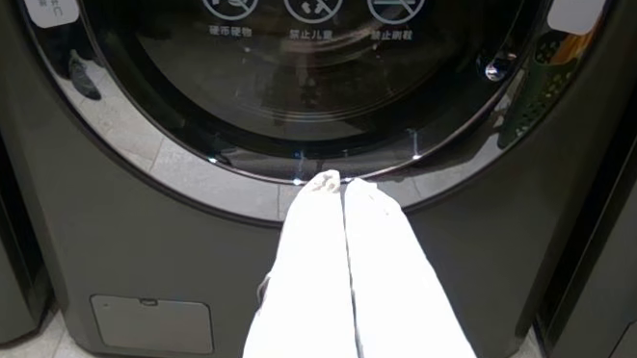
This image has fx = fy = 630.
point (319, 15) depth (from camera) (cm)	60.1
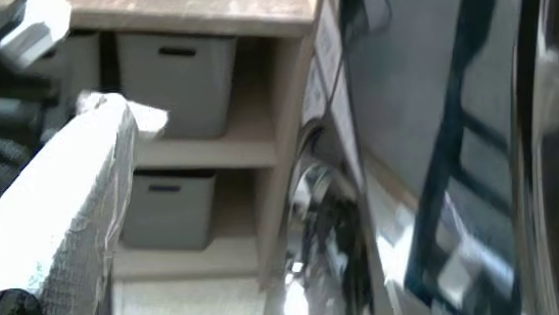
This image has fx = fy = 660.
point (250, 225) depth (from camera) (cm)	197.5
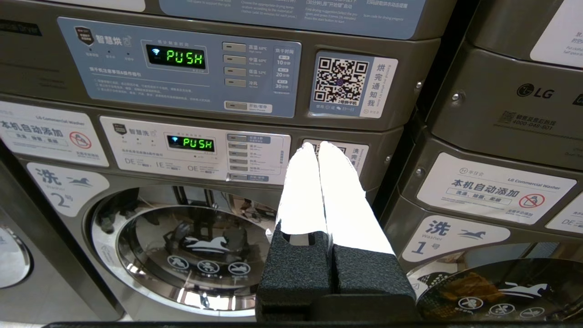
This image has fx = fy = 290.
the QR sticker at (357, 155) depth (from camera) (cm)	46.7
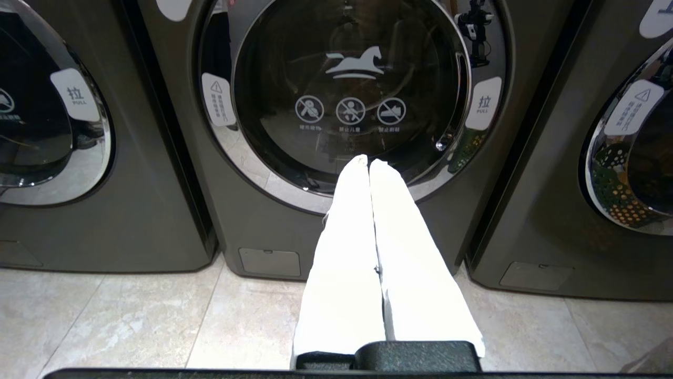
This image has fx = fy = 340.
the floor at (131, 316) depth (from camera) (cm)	93.4
